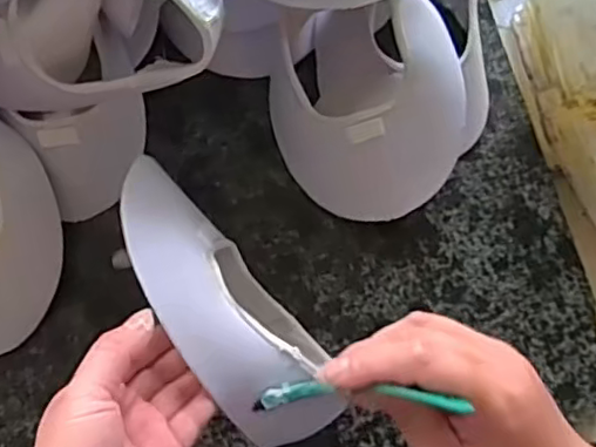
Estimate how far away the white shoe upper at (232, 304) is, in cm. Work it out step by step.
Endpoints: (122, 185), (326, 427)
Real size ≈ 18.9 cm
Size in pixels = √((326 - 122)² + (427 - 185)²) = 317 px
Focal length ≈ 720 px
Depth = focal length × real size / size in pixels = 720 × 18.9 / 317 = 42.9 cm
